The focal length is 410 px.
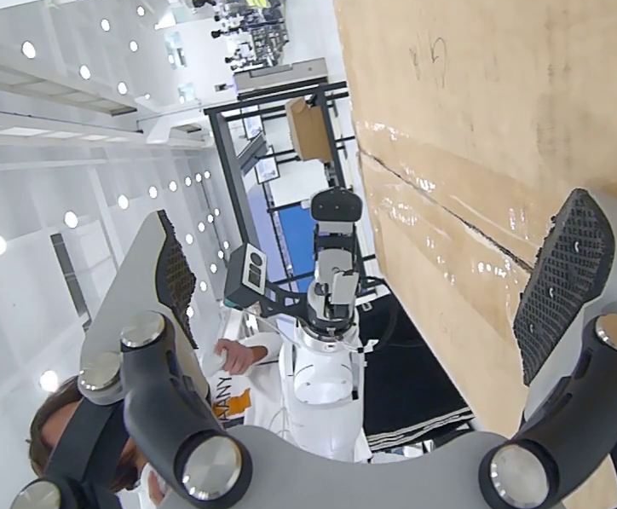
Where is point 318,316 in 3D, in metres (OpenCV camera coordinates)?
(0.005, 0.067, 0.479)

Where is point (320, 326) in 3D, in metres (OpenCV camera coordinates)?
(0.009, 0.080, 0.491)

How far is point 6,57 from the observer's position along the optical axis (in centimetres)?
443.9

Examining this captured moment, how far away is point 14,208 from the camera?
4936 mm

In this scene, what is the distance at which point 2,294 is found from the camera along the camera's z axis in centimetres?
468.0

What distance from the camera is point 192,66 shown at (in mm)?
5833

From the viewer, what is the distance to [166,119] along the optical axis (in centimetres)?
633.5

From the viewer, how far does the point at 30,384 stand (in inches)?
191.96

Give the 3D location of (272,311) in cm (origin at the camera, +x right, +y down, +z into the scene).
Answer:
(-4.5, 6.1, 48.9)

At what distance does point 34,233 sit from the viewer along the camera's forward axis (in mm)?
5139

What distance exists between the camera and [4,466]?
4440mm

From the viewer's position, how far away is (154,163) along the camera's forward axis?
22.248 ft

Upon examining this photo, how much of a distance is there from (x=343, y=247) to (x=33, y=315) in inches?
216.10
